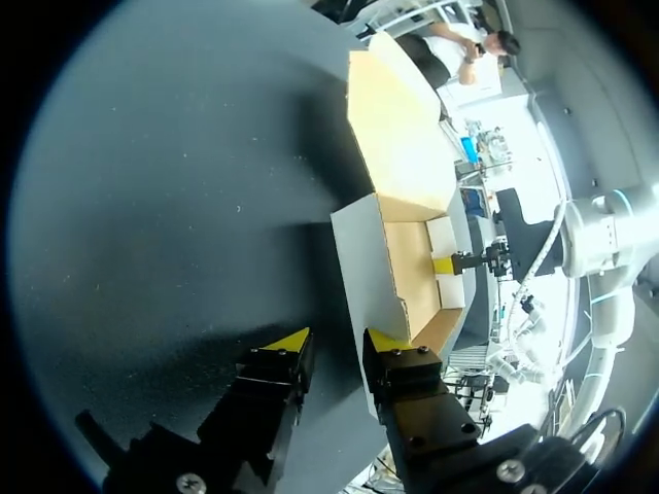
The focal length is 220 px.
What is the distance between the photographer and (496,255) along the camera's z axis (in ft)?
0.686

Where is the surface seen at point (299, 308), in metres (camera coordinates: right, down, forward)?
(-0.025, 0.033, 0.131)

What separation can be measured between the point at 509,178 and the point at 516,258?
471.3 cm

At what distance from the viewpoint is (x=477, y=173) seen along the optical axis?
130.67 inches

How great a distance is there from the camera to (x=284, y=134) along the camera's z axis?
0.455 feet

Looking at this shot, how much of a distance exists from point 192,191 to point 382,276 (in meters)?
0.110

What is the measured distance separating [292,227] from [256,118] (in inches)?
3.31

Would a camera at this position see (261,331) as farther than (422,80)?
No

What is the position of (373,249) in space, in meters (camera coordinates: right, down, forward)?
(0.018, -0.003, 0.114)

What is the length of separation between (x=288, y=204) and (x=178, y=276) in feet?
0.267

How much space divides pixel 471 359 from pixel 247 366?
2.061 m

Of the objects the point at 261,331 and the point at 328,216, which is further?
the point at 328,216

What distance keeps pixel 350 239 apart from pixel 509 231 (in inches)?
8.27

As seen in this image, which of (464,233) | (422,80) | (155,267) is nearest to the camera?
(155,267)

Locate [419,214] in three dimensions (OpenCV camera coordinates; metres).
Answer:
(0.094, -0.047, 0.241)

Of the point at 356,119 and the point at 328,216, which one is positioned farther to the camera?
the point at 328,216

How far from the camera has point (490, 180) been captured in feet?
11.456

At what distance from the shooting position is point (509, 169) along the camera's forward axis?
10.431 ft

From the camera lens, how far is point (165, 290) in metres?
0.077

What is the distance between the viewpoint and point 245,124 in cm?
11.6

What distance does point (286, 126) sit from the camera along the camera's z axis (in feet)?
0.463

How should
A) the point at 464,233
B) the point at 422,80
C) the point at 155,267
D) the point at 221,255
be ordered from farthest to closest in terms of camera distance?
the point at 464,233 → the point at 422,80 → the point at 221,255 → the point at 155,267

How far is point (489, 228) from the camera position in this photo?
4.977 feet
